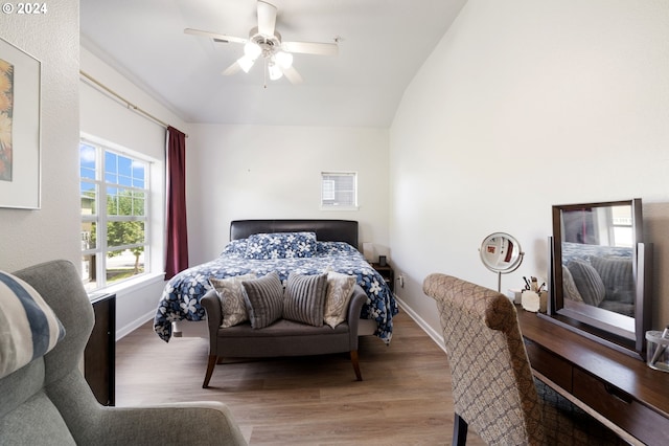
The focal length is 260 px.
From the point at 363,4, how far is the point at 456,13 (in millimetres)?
826

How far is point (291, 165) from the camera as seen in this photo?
13.6 feet

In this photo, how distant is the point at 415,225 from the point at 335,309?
1.69 m

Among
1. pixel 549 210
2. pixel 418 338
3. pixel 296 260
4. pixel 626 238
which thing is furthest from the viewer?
pixel 296 260

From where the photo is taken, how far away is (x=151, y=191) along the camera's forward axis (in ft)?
11.6

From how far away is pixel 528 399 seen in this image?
2.75 ft

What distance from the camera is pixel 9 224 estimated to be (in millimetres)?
1040

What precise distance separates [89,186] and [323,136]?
3.00m

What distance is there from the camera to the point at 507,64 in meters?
1.73

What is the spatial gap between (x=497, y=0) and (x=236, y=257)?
137 inches

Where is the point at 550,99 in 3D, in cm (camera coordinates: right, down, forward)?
(120, -68, 142)

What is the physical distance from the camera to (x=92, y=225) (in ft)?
8.78

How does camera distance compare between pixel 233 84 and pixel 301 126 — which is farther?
pixel 301 126

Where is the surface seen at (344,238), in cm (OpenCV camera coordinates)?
(16, 24, 406)

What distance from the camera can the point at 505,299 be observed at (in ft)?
2.59

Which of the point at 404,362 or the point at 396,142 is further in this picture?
the point at 396,142

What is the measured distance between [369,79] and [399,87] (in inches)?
18.9

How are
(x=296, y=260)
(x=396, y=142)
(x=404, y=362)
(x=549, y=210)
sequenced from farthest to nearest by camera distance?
(x=396, y=142) > (x=296, y=260) > (x=404, y=362) > (x=549, y=210)

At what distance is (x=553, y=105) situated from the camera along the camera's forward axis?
55.3 inches

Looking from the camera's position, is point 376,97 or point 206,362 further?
point 376,97

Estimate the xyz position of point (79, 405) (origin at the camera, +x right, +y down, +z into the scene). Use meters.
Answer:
(-0.81, 0.58, 0.81)

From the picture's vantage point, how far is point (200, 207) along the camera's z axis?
4043 millimetres

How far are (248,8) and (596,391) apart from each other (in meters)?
3.11
